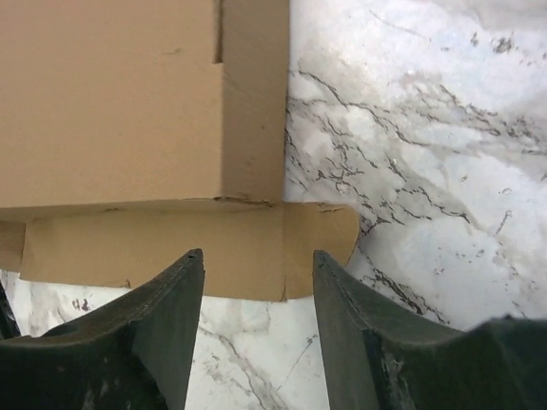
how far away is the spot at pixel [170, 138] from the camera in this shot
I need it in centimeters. 17.7
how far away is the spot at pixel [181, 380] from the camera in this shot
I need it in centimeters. 11.1
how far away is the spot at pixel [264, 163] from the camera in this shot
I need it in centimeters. 19.8
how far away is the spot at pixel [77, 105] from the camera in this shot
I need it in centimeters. 20.9
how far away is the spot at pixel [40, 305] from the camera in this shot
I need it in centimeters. 32.7
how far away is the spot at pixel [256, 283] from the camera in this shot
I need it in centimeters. 22.8
